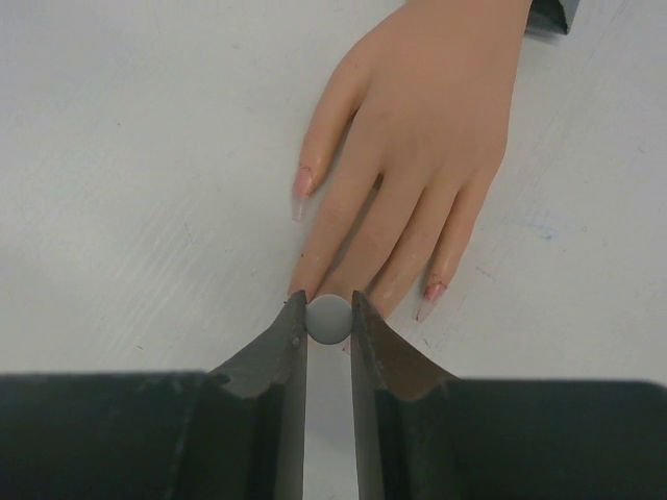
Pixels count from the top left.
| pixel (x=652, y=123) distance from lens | 20.8cm |
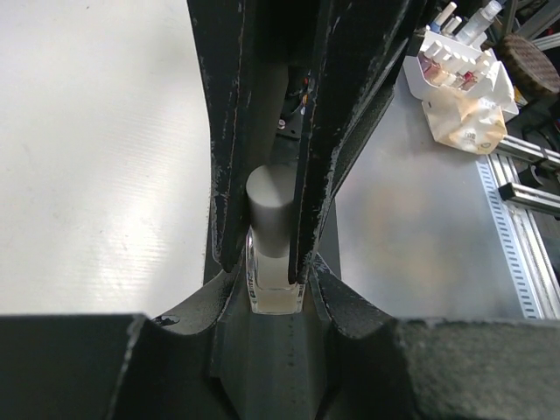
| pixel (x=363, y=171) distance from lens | 52.4cm |
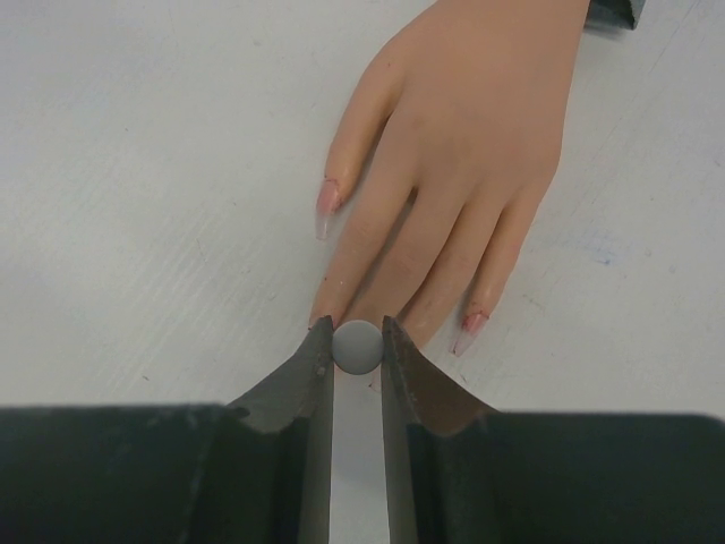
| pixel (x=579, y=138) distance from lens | 19.6cm |
